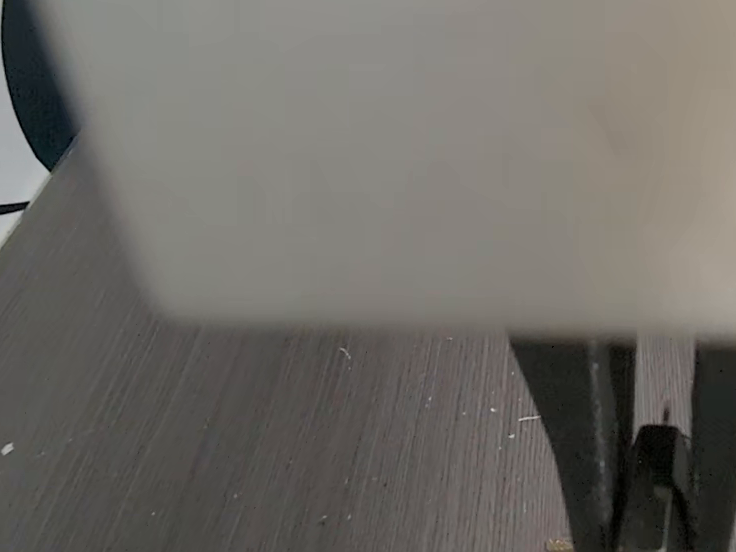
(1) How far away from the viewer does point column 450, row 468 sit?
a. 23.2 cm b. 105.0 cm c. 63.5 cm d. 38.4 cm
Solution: d
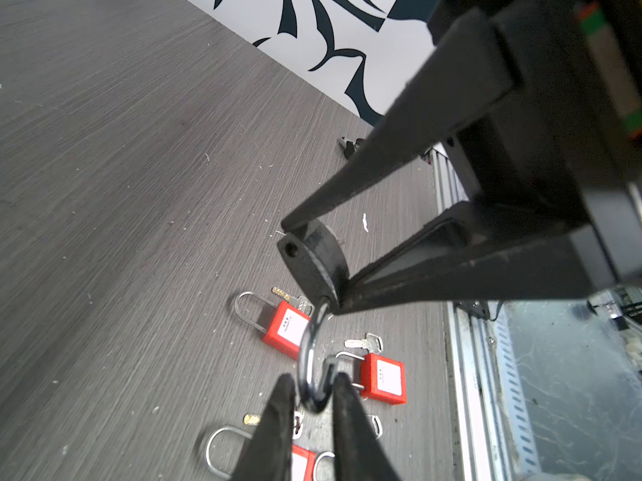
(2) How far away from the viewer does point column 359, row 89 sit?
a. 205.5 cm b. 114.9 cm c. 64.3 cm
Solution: c
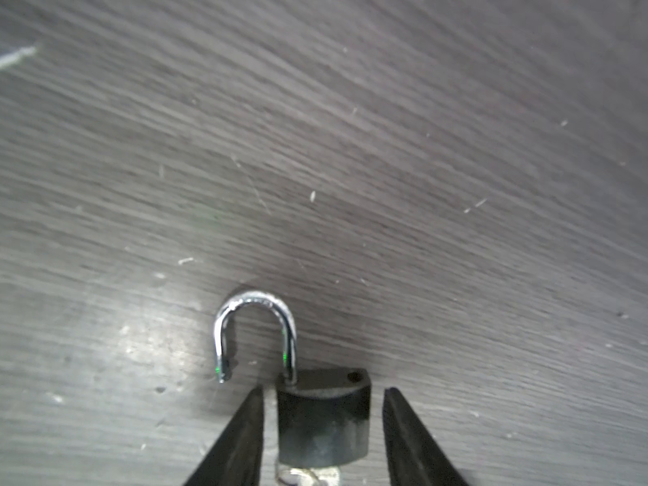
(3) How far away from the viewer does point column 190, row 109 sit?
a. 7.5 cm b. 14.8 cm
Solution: a
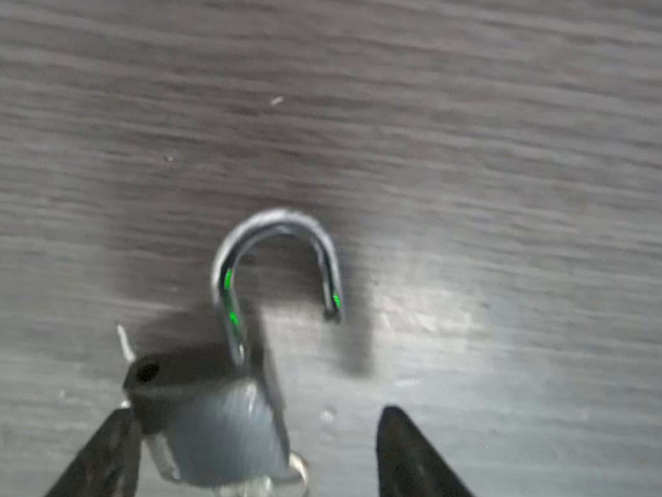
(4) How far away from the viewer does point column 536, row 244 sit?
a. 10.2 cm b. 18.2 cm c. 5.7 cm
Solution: a
